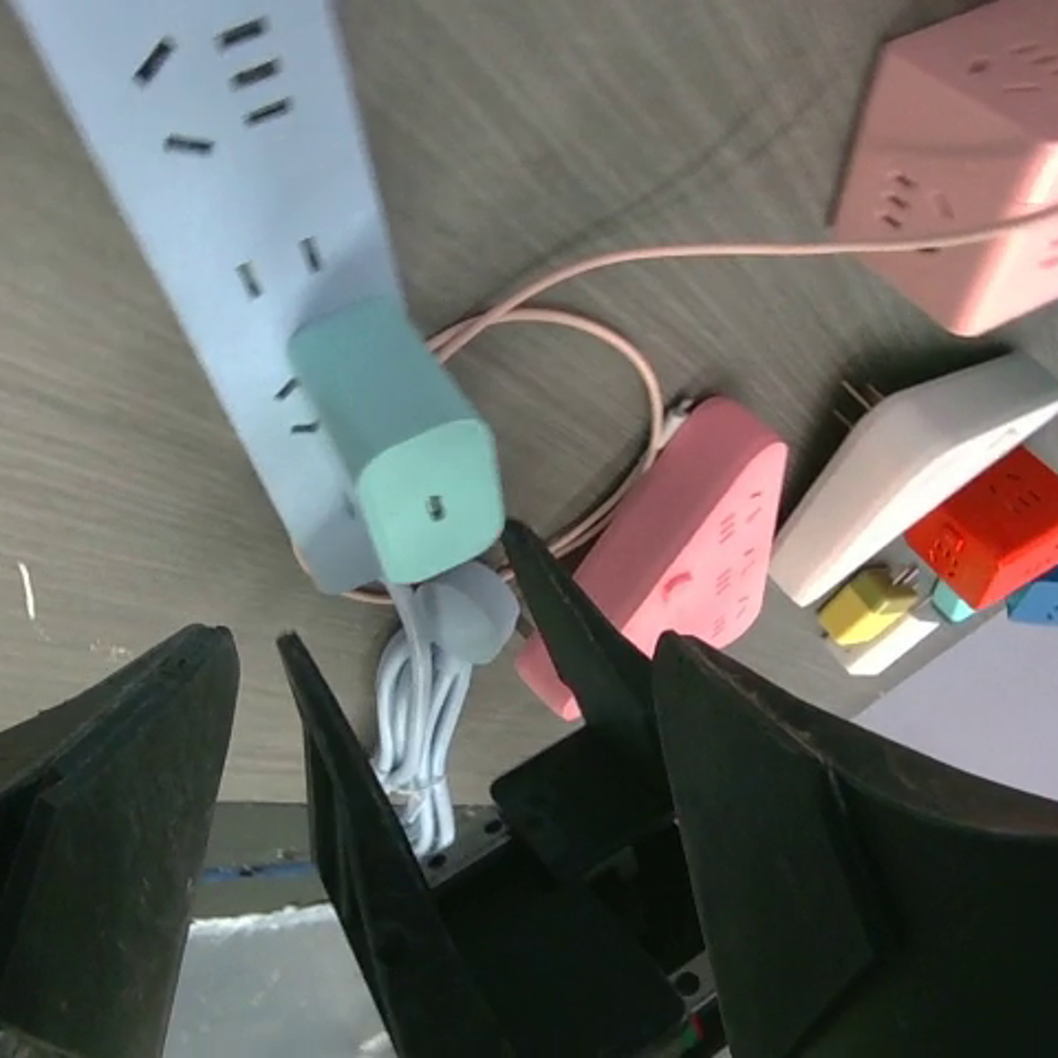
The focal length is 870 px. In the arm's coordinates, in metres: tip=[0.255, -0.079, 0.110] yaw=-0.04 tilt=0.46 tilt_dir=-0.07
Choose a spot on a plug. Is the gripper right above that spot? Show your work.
Plug: at (413, 446)
Spot straight below the gripper: (377, 523)
Offset right in the image ≈ 0.008 m
Offset up in the image ≈ 0.017 m
Image right, in the arm's axes = (cos(yaw), sin(yaw)) = (cos(-0.04), sin(-0.04)) = (0.999, -0.040)
Image up, in the arm's axes = (-sin(yaw), cos(yaw)) = (0.040, 0.999)
Move = offset right * image right + offset up * image up = 0.008 * (0.999, -0.040) + 0.017 * (0.040, 0.999) = (0.009, 0.017) m
New position = tip + move = (0.255, -0.079) + (0.009, 0.017) = (0.264, -0.062) m
Length of the move = sqrt(0.009^2 + 0.017^2) = 0.019 m
Lined up (within 0.02 m)? 0.019 < 0.02, so yes
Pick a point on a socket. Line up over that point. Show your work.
Socket: at (212, 109)
Spot straight below the gripper: (377, 523)
Offset right in the image ≈ -0.007 m
Offset up in the image ≈ 0.063 m
Image right, in the arm's axes = (cos(yaw), sin(yaw)) = (cos(-0.04), sin(-0.04)) = (0.999, -0.040)
Image up, in the arm's axes = (-sin(yaw), cos(yaw)) = (0.040, 0.999)
Move = offset right * image right + offset up * image up = -0.007 * (0.999, -0.040) + 0.063 * (0.040, 0.999) = (-0.004, 0.063) m
New position = tip + move = (0.255, -0.079) + (-0.004, 0.063) = (0.251, -0.016) m
Length of the move = sqrt((-0.004)^2 + 0.063^2) = 0.063 m
Lined up before the move (within 0.02 m)? 0.063 >= 0.02, so no
